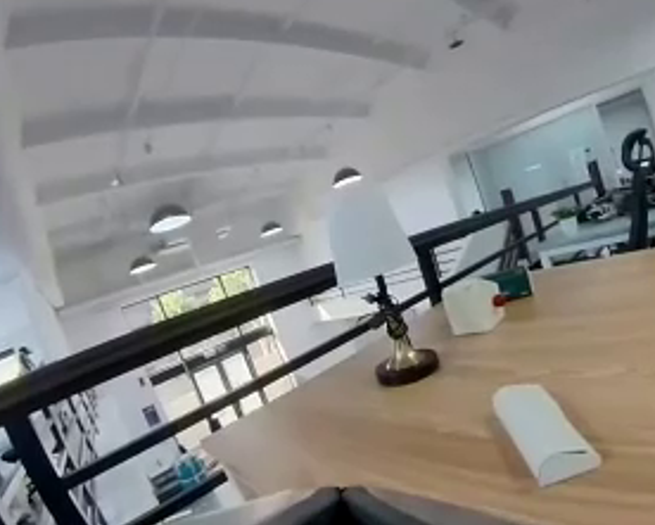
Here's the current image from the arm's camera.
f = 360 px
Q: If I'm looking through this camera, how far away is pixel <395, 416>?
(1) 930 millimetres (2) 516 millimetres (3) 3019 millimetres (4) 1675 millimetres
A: (2)
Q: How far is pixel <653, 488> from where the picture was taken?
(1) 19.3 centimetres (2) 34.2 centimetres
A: (1)
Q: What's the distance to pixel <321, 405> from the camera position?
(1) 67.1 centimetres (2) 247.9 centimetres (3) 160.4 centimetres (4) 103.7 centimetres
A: (1)
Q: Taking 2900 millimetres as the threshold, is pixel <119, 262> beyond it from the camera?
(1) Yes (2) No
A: (1)
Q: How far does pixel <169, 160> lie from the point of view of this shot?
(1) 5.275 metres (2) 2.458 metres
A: (1)
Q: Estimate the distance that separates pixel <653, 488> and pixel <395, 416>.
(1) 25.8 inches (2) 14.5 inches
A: (2)
